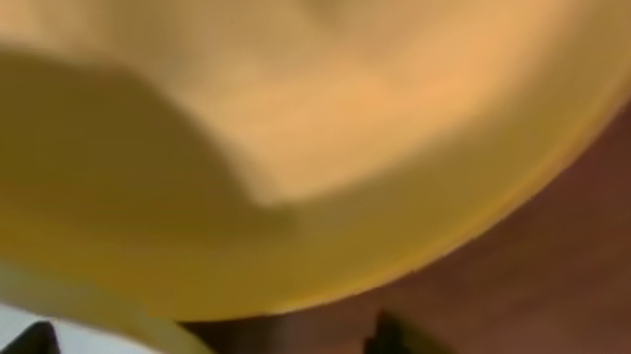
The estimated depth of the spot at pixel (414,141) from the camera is 6.1 inches.
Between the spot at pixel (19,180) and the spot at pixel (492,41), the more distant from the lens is the spot at pixel (492,41).
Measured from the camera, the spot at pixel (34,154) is 5.0 inches away.
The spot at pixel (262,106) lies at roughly 5.5 inches from the camera.
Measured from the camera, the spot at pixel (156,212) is 5.6 inches away.
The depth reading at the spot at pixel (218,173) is 5.7 inches.
